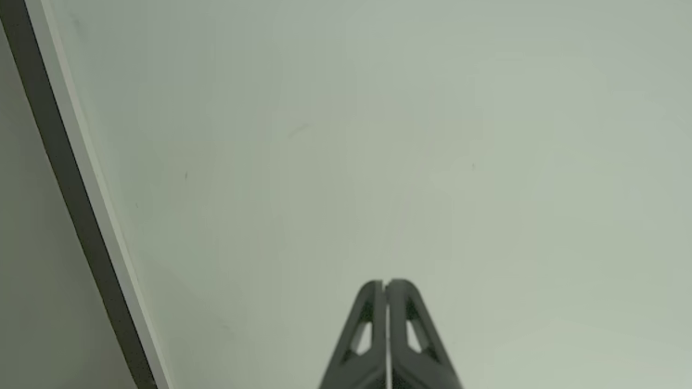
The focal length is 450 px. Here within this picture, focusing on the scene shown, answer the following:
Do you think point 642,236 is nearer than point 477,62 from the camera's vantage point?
No

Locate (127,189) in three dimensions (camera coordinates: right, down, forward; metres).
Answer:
(-0.328, -0.005, 0.710)

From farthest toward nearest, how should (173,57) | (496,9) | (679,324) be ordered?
1. (679,324)
2. (173,57)
3. (496,9)

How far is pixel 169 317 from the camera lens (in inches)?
31.88

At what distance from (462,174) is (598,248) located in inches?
9.91

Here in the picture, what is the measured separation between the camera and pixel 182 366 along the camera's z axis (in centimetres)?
85.7

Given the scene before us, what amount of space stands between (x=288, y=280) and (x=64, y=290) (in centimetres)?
34.5

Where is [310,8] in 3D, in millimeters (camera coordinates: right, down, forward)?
(-42, -223, 587)

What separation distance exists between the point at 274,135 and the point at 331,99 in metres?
0.10

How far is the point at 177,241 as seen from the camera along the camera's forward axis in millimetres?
741

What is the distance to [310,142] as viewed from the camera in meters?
0.65

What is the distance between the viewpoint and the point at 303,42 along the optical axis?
601 millimetres

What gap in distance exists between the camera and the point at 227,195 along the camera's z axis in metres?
0.70

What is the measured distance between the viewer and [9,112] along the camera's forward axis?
633 mm

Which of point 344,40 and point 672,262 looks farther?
point 672,262

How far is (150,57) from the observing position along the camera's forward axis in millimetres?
628

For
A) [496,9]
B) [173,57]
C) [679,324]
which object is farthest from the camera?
[679,324]

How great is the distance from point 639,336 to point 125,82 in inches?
35.35

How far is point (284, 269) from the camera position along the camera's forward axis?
74.3 centimetres

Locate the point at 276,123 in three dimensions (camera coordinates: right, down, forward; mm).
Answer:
(-93, -96, 647)

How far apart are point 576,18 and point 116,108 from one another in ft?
2.00

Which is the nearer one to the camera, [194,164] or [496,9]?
[496,9]

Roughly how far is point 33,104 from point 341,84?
16.85 inches
